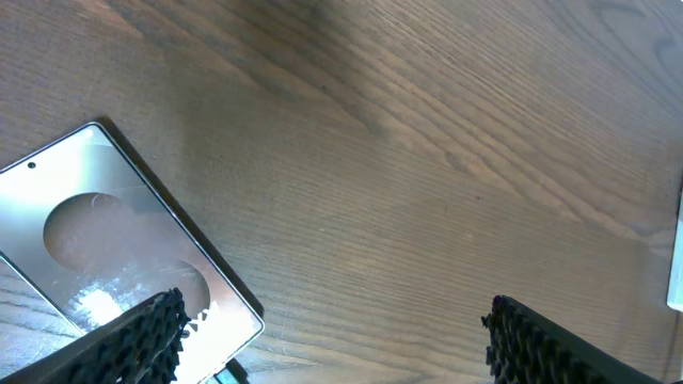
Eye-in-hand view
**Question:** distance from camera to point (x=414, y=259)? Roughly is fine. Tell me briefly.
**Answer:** The z-distance from the camera to point (x=414, y=259) is 29 cm.

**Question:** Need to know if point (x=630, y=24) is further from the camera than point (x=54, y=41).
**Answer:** Yes

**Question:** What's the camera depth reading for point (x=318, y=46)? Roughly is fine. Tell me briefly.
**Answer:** Seen from the camera, point (x=318, y=46) lies at a depth of 26 cm.

